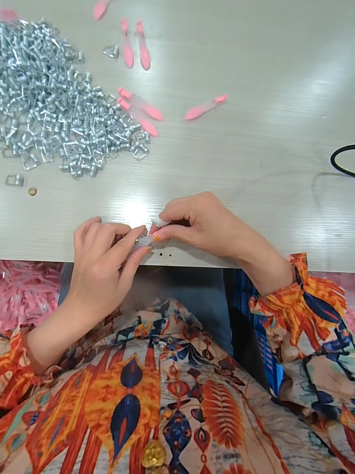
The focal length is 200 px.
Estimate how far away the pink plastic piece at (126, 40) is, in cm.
31.7
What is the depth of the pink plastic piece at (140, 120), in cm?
30.0
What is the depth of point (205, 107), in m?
0.31
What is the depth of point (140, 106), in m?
0.30
